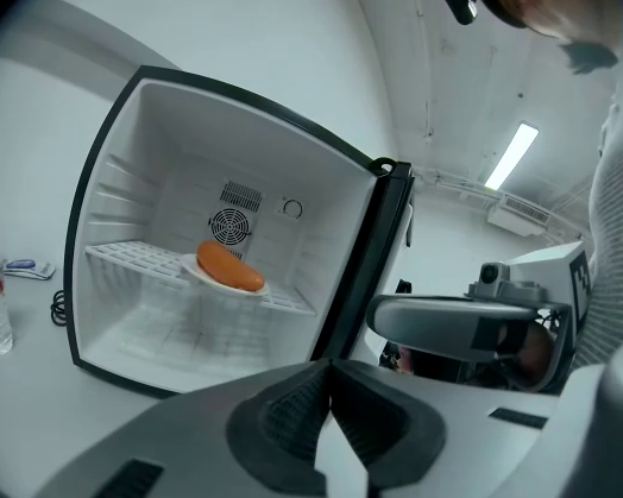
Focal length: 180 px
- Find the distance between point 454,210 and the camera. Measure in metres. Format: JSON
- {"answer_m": 2.980}
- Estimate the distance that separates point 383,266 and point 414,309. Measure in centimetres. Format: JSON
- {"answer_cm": 15.2}
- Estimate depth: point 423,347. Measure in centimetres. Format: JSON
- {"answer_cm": 7.9}
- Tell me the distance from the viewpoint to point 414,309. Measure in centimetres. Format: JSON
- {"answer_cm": 8.5}
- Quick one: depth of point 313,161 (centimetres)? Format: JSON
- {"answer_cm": 28.3}
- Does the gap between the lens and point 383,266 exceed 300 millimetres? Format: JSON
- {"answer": false}
